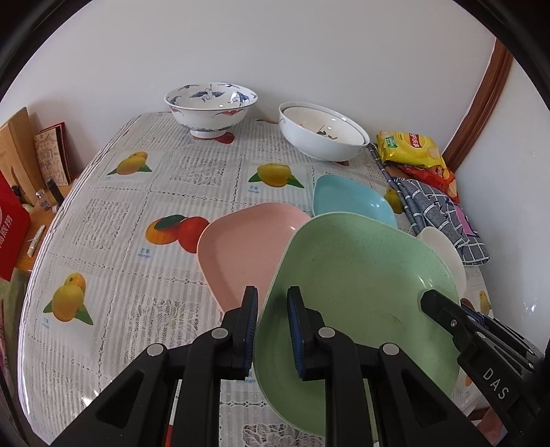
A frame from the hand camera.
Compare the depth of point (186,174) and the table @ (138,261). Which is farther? point (186,174)
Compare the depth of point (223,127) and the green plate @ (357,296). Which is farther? point (223,127)
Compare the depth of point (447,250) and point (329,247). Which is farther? point (447,250)
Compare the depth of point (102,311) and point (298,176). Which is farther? point (298,176)
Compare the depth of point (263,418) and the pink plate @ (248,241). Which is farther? the pink plate @ (248,241)
